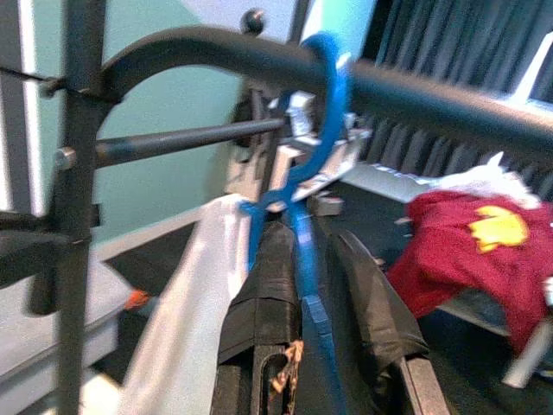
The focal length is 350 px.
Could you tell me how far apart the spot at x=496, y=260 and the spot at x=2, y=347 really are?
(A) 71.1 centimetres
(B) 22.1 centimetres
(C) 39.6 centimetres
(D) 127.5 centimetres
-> D
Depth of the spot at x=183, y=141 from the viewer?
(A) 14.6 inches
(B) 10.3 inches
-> B
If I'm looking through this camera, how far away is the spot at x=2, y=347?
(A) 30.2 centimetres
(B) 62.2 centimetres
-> B
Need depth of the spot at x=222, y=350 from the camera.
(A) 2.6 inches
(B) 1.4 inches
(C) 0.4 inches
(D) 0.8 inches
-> A
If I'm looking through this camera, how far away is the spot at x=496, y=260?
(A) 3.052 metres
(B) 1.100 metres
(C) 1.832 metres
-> B
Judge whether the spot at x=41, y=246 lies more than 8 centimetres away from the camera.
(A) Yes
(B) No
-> A
